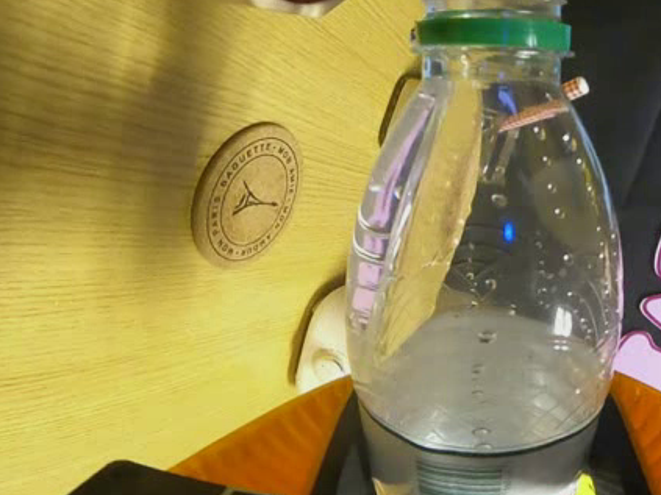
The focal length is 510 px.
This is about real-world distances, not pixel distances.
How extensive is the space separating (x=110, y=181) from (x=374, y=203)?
16.3cm

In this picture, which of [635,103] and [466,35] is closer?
[466,35]

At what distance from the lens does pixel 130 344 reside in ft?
0.82

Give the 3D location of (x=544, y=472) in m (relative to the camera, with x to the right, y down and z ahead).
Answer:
(0.043, 0.061, 0.100)

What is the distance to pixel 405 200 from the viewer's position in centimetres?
9.6

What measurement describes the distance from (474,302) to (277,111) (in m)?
0.24

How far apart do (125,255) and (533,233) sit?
0.20m

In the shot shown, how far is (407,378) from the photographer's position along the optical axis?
103mm

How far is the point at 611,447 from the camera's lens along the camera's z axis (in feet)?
0.32

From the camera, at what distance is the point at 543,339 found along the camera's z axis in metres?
0.09

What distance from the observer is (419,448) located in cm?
10.5

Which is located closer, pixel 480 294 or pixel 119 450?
pixel 480 294

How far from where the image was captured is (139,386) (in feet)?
0.85

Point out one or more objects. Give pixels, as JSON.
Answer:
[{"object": "green neck ring", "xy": [494, 35]}]

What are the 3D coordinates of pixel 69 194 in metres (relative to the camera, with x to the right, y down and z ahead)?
(-0.116, -0.020, 0.203)

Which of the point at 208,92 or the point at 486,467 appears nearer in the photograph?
the point at 486,467

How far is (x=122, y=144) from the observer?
22.0cm

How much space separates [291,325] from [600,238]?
0.996 ft
